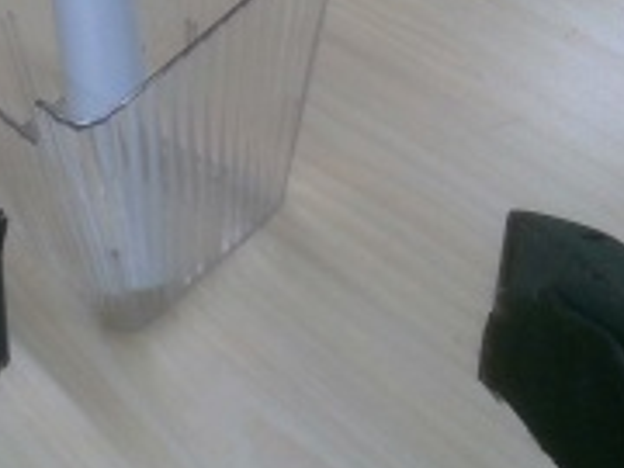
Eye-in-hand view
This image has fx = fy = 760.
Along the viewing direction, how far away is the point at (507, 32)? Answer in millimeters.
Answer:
Approximately 340 mm
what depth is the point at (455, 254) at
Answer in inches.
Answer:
Approximately 10.7 in
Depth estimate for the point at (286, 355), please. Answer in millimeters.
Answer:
Approximately 243 mm
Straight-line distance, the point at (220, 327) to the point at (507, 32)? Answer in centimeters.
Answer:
Approximately 18.8 cm
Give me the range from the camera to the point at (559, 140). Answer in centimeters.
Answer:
Approximately 30.9 cm
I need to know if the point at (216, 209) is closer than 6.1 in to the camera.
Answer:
No
